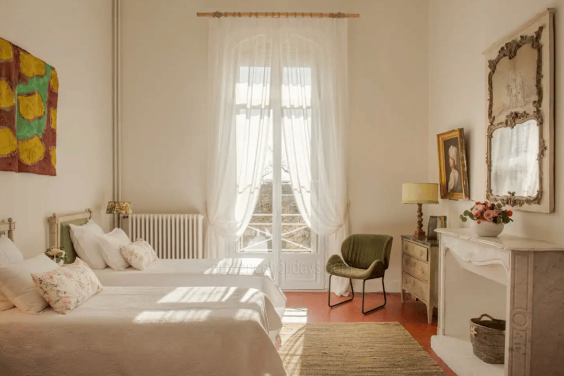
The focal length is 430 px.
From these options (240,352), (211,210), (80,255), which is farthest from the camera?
(211,210)

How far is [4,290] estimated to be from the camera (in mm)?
3021

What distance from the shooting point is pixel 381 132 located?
6.25 m

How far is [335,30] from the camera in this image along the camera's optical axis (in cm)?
612

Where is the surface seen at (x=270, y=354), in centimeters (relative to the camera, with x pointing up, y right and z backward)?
(-110, -7, -286)

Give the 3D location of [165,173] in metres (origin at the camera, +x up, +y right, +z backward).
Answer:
(0.21, -1.68, -6.25)

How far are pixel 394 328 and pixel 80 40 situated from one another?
4836 millimetres

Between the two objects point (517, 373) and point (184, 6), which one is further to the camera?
point (184, 6)

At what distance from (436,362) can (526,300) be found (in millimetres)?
1168

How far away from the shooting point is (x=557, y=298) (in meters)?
2.95

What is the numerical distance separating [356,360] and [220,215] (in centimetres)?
296

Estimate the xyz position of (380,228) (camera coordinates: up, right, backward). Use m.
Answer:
(-0.59, 1.43, -6.26)

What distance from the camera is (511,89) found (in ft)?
12.8

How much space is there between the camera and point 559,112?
330cm

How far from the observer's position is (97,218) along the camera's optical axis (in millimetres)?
5676

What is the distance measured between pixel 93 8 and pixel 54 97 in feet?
5.72

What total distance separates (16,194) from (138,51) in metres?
3.16

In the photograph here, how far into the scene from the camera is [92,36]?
5445 millimetres

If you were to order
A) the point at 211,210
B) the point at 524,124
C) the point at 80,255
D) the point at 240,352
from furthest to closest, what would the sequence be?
the point at 211,210, the point at 80,255, the point at 524,124, the point at 240,352

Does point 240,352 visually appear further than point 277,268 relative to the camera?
No

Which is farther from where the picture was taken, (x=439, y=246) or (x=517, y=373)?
(x=439, y=246)

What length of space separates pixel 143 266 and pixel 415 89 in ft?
14.4

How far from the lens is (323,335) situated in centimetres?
444
